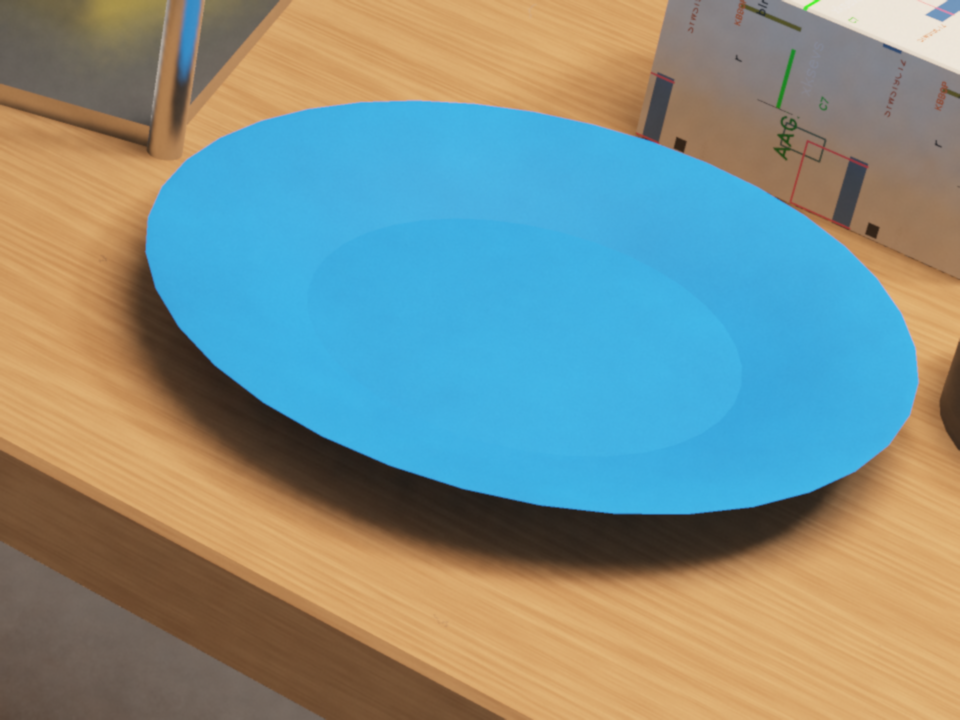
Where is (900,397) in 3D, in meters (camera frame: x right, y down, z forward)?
(0.113, 0.010, 0.709)

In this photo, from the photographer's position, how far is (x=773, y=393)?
72.1 centimetres

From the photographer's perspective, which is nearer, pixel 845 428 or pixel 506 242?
pixel 845 428

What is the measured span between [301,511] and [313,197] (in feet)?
0.470

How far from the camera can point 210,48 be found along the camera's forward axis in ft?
2.753

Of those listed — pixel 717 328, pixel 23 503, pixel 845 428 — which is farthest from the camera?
pixel 717 328

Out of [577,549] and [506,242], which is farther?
[506,242]

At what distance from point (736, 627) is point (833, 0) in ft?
0.841

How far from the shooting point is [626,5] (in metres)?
0.949

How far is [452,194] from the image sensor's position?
78.5cm

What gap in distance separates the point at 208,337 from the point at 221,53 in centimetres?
19.1

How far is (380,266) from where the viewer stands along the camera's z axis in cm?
74.7

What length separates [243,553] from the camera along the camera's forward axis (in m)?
0.626

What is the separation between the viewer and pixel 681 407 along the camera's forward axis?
712mm

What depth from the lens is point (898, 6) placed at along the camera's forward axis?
824 mm

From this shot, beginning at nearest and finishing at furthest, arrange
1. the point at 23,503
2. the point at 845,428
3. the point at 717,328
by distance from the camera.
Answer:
the point at 23,503
the point at 845,428
the point at 717,328

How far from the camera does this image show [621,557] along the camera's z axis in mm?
654

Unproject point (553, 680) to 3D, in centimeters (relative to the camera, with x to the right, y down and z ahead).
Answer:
(1.7, 7.4, 60.7)

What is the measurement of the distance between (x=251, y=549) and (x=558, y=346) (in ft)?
0.441

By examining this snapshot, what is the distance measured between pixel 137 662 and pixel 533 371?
3.460ft

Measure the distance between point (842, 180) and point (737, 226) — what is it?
5.4cm

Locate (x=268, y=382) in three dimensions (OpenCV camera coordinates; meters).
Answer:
(-0.053, 0.006, 0.660)

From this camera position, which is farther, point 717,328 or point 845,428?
point 717,328
